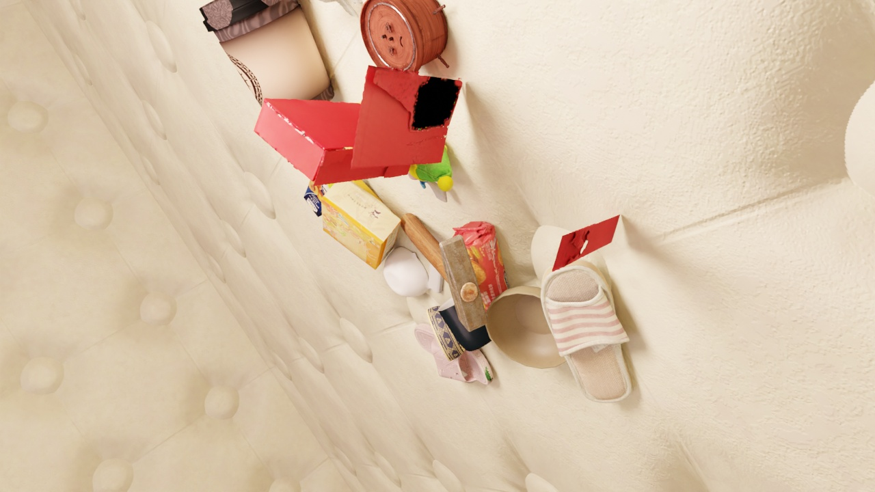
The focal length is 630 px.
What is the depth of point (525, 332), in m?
0.991
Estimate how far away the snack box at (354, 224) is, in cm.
124.9
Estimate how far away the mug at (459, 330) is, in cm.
117.8
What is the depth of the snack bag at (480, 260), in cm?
105.7
